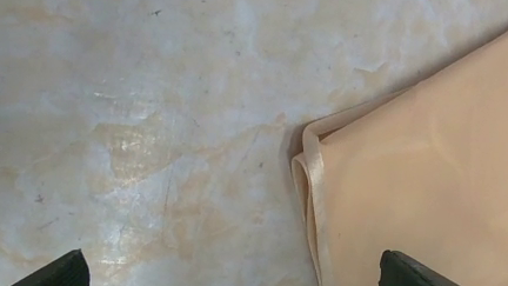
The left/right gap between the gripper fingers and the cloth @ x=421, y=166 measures twelve centimetres to the right.
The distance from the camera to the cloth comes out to thirty-four centimetres.
